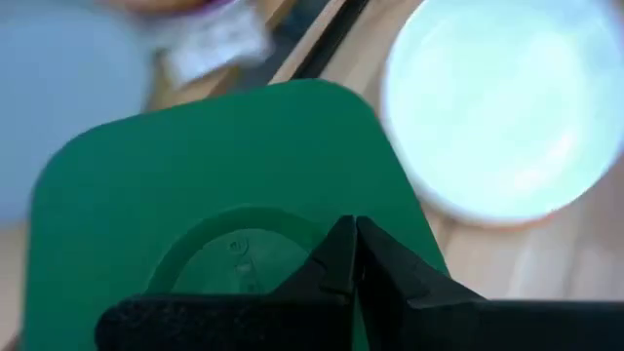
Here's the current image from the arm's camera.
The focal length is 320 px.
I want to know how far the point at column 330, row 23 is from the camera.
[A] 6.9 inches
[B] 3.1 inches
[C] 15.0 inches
C
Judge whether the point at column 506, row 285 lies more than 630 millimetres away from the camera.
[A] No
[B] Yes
A
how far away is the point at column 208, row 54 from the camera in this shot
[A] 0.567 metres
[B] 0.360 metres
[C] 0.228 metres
B
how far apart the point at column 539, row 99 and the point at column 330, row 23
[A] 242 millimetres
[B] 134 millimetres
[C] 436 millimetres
A
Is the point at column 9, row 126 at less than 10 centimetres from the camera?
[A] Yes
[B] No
B
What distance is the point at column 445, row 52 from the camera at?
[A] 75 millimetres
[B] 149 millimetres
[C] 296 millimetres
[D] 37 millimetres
C
